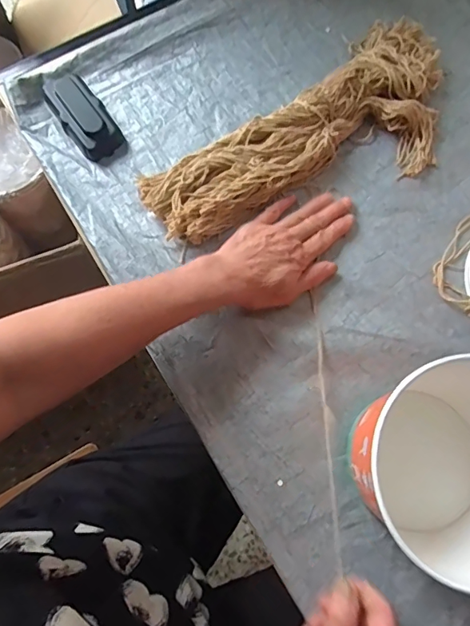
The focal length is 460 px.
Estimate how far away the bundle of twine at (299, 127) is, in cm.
52.0
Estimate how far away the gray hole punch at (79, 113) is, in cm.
53.3
